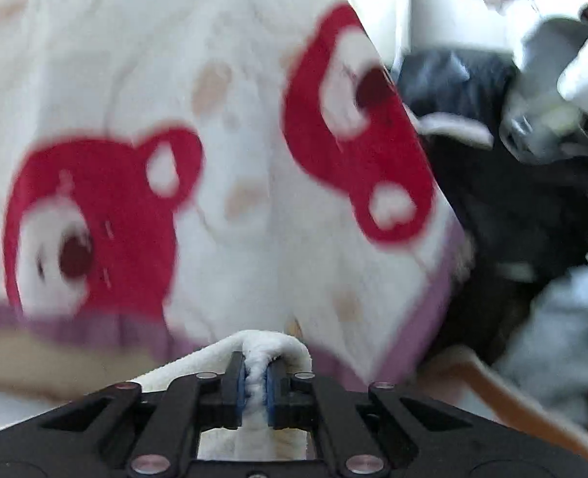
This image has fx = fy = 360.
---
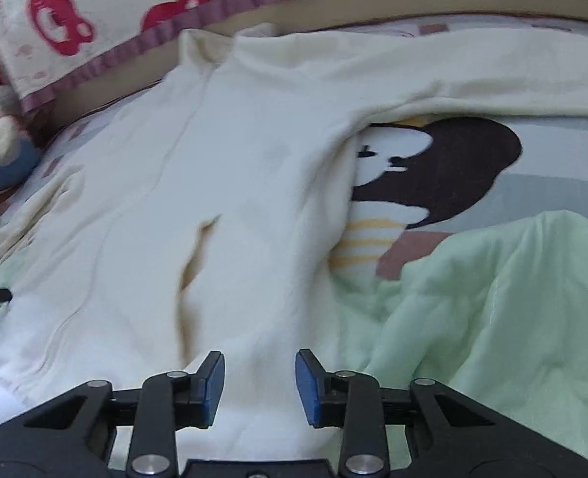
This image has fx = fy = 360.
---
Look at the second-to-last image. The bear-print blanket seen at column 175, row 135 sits 289 millimeters from the camera.
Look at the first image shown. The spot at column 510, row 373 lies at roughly 276 millimeters from the camera.
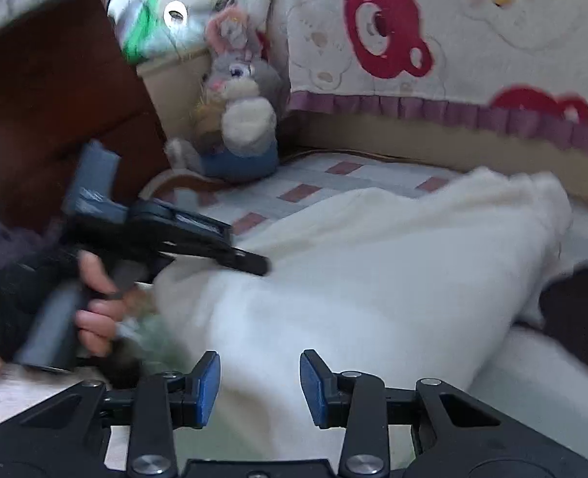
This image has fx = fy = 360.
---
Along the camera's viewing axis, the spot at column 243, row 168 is 820 millimeters out.
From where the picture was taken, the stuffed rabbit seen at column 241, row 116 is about 718 millimeters away.
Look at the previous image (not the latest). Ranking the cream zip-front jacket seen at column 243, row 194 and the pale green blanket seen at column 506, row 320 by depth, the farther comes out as the cream zip-front jacket.
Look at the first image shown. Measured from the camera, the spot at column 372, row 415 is 82 millimeters away.
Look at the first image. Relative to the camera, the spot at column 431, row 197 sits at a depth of 317 millimeters.
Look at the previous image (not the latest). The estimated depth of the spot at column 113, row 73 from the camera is 755 millimeters.
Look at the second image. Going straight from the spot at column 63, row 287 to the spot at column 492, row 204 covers 450 millimeters.
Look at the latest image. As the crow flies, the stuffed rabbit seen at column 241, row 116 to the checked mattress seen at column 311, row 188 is 207 millimeters.
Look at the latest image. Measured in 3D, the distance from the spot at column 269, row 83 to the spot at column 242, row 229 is 411 millimeters.
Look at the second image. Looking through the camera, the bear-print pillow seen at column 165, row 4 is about 579 millimeters away.
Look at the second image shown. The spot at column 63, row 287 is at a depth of 369 millimeters.
